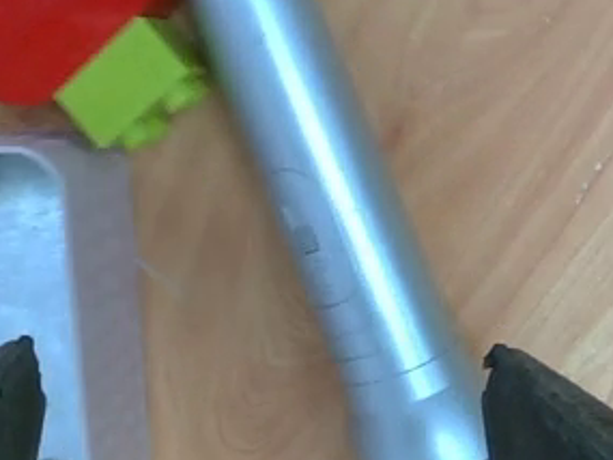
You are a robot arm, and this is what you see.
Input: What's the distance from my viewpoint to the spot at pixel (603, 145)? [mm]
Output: 261
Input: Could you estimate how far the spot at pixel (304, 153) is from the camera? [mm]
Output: 239
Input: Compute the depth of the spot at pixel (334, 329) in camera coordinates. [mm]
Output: 244
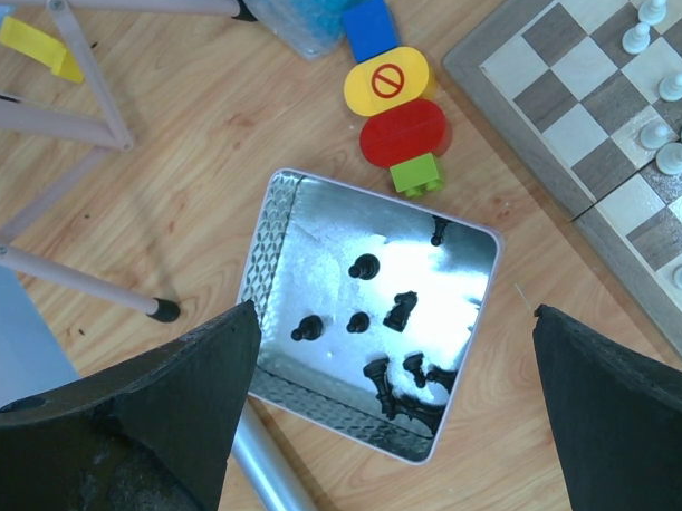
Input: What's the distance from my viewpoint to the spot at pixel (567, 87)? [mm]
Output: 299
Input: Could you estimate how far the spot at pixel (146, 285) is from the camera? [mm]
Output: 463
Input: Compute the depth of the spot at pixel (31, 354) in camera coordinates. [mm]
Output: 526
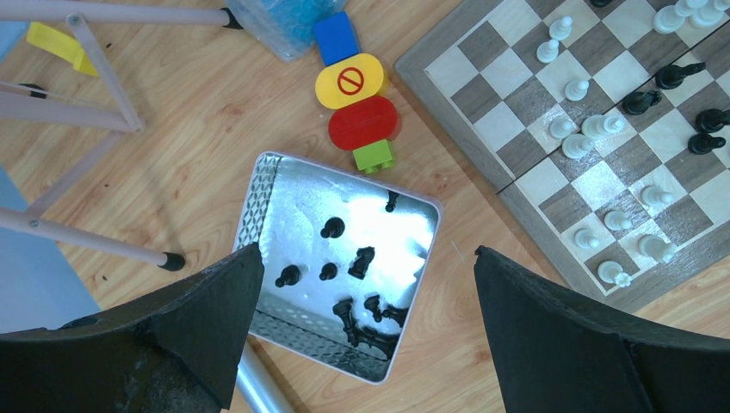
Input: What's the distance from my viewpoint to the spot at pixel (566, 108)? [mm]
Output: 296
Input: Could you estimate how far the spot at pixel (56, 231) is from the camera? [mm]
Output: 287
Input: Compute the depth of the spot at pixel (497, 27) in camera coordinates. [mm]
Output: 302
